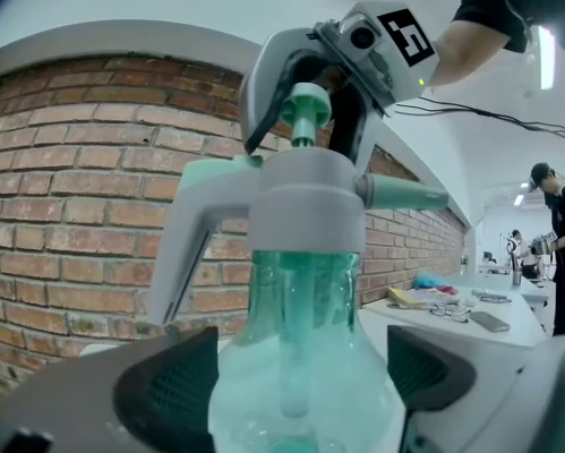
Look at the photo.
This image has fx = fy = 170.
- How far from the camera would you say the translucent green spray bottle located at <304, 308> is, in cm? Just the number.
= 7
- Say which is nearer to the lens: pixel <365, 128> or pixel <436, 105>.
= pixel <365, 128>
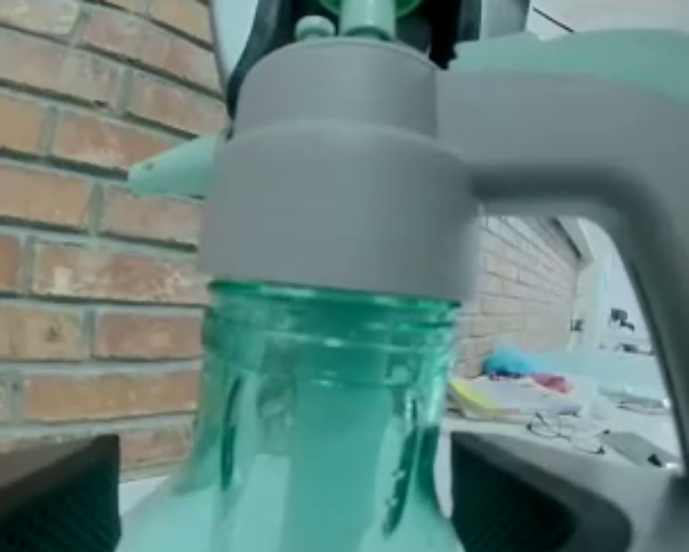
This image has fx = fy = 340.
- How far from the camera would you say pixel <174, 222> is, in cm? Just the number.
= 32
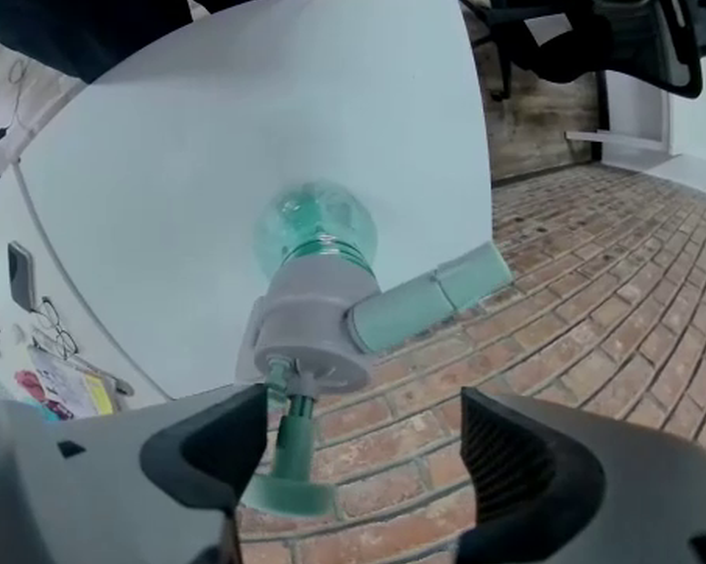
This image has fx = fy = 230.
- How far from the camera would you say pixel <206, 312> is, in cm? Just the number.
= 37
